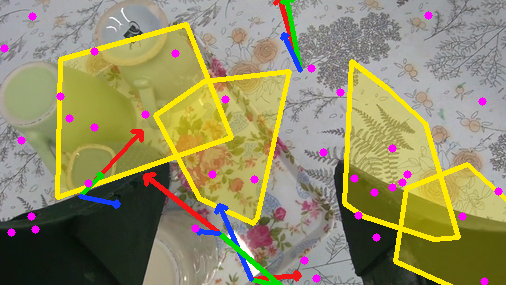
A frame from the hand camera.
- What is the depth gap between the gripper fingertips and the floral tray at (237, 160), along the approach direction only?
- 0.090 m
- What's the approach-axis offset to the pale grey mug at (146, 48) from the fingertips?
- 0.129 m
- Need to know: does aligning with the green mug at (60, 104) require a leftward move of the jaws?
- yes
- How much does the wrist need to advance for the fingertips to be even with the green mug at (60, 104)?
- 0.080 m
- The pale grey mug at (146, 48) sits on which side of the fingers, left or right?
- left
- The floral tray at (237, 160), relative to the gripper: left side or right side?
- left
